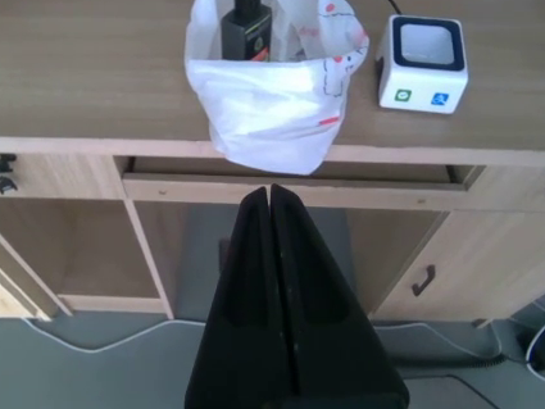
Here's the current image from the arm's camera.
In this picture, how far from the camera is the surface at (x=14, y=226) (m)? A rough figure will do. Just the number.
0.80
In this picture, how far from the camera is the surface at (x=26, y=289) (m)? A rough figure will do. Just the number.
0.92
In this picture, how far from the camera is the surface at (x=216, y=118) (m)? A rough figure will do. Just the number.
0.49
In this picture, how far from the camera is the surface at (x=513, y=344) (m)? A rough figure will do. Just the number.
1.16
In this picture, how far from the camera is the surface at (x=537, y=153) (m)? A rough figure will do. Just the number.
0.55
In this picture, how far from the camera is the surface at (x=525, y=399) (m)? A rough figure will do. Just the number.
1.08
